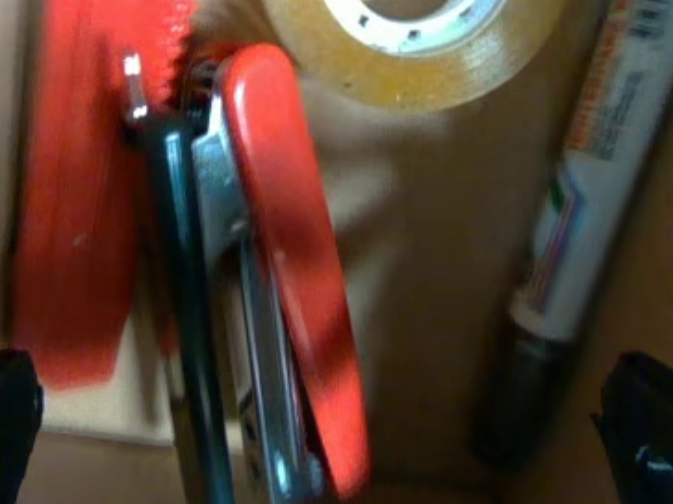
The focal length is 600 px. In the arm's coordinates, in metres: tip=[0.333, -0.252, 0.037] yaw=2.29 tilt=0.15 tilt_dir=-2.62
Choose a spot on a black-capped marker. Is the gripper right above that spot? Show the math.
Black-capped marker: pixel (618, 138)
Spot straight below the gripper: (306, 344)
Error right in the picture ≈ 0.061 m
Error up in the picture ≈ 0.033 m
Picture right, in the arm's axes = (cos(yaw), sin(yaw)) = (cos(2.29), sin(2.29)) = (-0.659, 0.752)
Picture up, in the arm's axes = (-sin(yaw), cos(yaw)) = (-0.752, -0.659)
Move = error right × picture right + error up × picture up = 0.061 × (-0.659, 0.752) + 0.033 × (-0.752, -0.659) = (-0.065, 0.024) m
Goal = tip + move = (0.333, -0.252) + (-0.065, 0.024) = (0.268, -0.228) m
Length of the move = √((-0.065)² + 0.024²) = 0.069 m
Lined up (within 0.02 m)? 0.069 ≥ 0.02, so no
